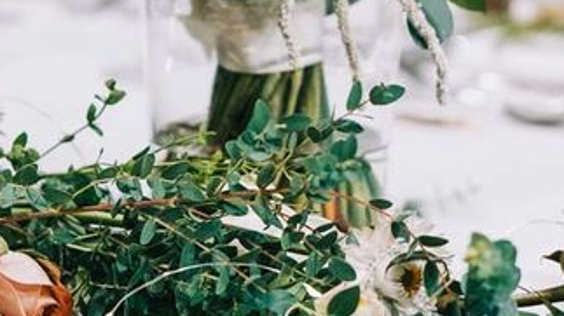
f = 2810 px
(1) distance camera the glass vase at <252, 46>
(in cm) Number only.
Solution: 129.3
